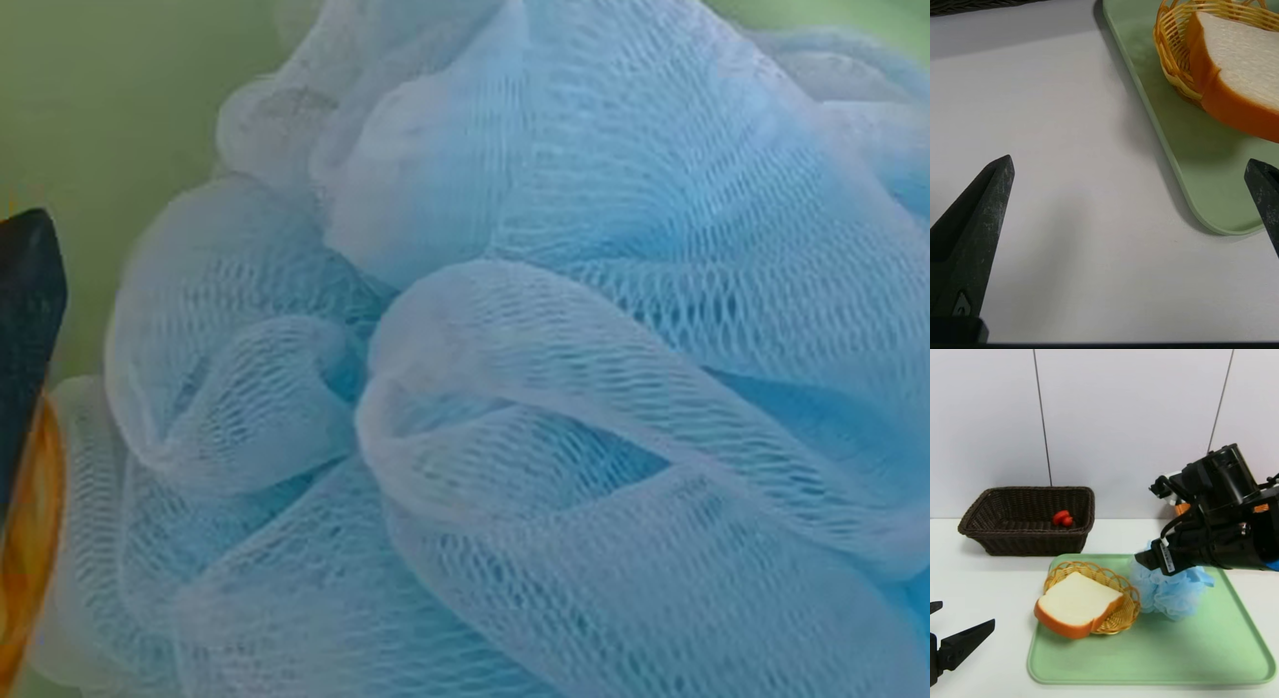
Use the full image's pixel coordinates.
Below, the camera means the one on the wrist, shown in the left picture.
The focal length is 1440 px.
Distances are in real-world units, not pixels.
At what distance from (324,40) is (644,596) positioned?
0.256ft

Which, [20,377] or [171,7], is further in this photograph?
[171,7]

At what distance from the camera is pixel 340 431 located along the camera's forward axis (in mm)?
154

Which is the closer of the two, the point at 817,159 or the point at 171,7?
the point at 817,159

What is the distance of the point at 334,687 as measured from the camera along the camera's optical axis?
13.9cm

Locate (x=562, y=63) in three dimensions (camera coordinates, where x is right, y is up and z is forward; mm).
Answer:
(9, 27, 135)

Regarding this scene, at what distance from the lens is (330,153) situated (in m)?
0.149

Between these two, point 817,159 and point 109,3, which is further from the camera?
point 109,3

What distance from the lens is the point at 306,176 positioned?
161mm

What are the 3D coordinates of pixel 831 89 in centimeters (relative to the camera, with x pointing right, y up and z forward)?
(4.2, 3.0, 16.4)

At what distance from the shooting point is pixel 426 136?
135 mm

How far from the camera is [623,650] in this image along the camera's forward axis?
0.422 ft

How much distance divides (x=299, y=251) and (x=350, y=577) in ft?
0.130

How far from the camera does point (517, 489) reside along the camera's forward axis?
12.8cm

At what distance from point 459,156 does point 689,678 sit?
0.171 feet

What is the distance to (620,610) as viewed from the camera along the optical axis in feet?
0.419

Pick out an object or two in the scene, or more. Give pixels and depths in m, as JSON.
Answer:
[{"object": "pouf", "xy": [605, 462], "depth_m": 0.128}]

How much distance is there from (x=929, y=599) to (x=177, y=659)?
0.251ft
